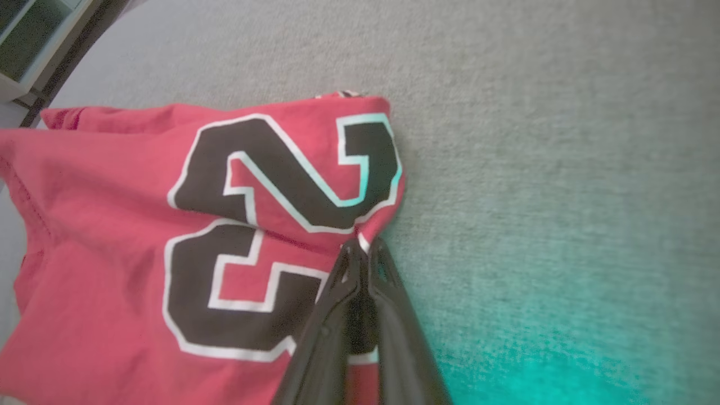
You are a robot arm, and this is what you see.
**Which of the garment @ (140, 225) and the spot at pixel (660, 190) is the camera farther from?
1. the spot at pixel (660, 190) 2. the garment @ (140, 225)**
2

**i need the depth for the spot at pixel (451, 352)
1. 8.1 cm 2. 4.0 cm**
1

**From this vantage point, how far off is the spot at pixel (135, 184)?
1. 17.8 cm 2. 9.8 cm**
2

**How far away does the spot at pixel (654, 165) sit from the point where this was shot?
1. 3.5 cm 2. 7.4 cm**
2

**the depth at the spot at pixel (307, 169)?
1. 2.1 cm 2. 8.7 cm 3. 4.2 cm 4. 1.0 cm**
2

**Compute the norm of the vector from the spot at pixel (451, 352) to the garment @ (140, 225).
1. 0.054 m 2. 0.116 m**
2

